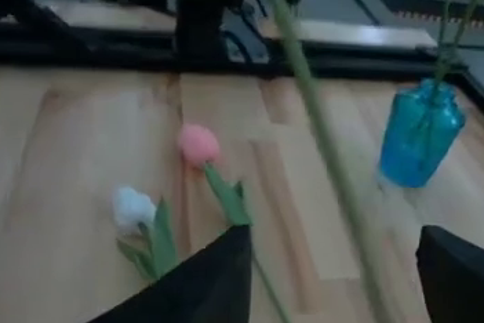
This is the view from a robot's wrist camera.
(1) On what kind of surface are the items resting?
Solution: The items are resting on a light-coloured wooden tabletop.
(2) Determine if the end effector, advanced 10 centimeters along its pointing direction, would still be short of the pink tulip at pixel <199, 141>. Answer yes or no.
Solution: Yes
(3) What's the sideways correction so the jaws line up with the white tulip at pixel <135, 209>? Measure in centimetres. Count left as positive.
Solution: 13.5
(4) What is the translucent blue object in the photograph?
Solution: A small vase
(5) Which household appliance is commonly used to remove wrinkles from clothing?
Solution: A clothes iron
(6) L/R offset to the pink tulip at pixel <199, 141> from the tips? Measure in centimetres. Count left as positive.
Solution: 10.1
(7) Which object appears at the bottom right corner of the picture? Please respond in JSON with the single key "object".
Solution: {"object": "black gripper finger"}
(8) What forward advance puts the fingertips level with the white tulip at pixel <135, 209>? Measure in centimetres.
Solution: 21.3
